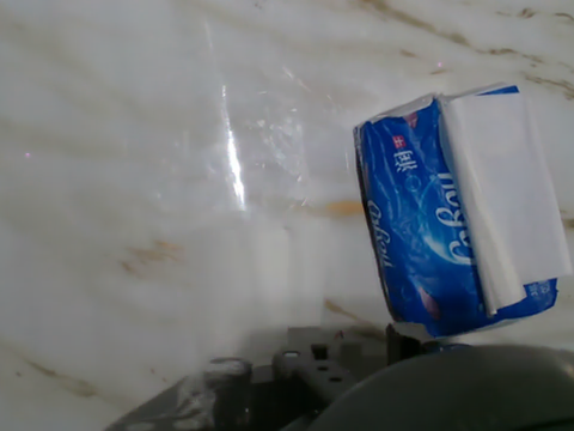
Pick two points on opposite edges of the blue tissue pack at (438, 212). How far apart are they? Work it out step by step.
Actual size ≈ 14.2 cm
Edges: (396, 109), (485, 326)
Apparent size = √((485 − 396)² + (326 − 109)²) = 235 px
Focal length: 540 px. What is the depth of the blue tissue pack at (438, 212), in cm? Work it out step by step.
Distance from the camera = focal length × actual size ÷ apparent size = 540 × 14.2 ÷ 235 = 32.6 cm
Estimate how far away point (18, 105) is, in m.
0.371
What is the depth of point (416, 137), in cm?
33.6
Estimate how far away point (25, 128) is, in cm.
37.0
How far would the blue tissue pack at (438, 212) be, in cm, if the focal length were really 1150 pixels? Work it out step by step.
Distance from the camera = focal length × actual size ÷ apparent size = 1150 × 14.2 ÷ 235 = 69.5 cm
